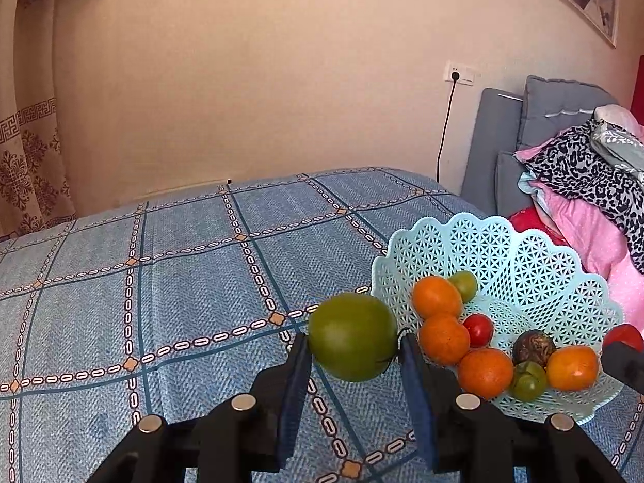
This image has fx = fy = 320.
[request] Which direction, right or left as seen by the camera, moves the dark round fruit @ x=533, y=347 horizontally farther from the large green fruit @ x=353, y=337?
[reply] Right
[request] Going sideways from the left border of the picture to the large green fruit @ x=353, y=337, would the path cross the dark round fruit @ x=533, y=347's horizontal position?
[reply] No
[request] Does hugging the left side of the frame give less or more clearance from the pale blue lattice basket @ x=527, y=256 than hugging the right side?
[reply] More
